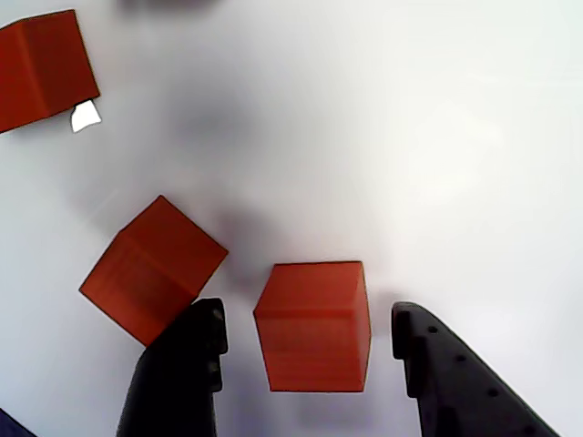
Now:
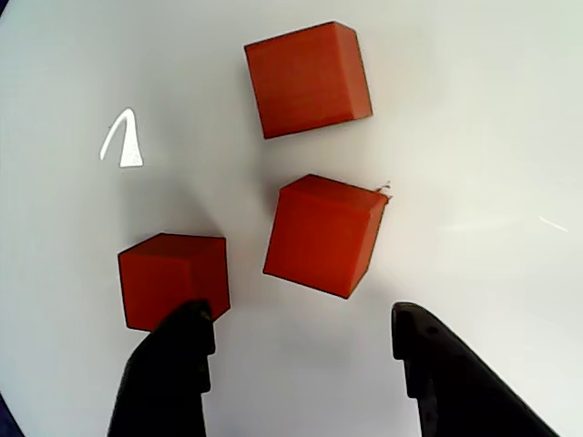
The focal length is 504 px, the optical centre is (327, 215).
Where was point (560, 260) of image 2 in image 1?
out of view
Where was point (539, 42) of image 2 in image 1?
out of view
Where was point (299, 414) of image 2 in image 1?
[237, 201]
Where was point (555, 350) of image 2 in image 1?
[551, 15]
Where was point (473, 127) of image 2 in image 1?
out of view
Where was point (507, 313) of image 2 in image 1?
out of view
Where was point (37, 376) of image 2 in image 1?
out of view
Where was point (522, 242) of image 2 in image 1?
out of view
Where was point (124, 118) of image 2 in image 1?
out of view
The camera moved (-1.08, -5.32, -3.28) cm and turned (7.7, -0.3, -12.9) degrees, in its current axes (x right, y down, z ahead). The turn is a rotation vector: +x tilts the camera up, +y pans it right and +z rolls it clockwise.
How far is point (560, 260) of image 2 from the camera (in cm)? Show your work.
Match in image 1: out of view, so can't triangulate
Estimated depth ≈ 11.2 cm
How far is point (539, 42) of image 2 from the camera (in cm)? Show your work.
Match in image 1: out of view, so can't triangulate
Estimated depth ≈ 10.3 cm
